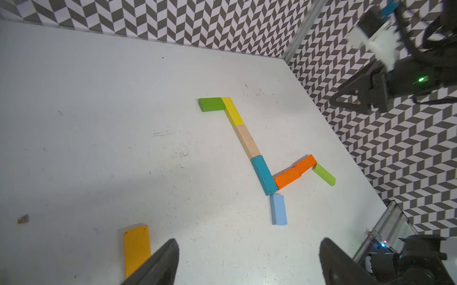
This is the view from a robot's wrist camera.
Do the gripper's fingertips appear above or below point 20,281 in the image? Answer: above
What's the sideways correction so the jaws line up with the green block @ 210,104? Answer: left by 3.0 in
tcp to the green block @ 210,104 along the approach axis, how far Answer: 13.8 in
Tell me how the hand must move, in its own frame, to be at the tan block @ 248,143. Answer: right by 0.8 in / down by 3.0 in / forward by 12.0 in
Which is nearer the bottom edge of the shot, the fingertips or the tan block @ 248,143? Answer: the fingertips
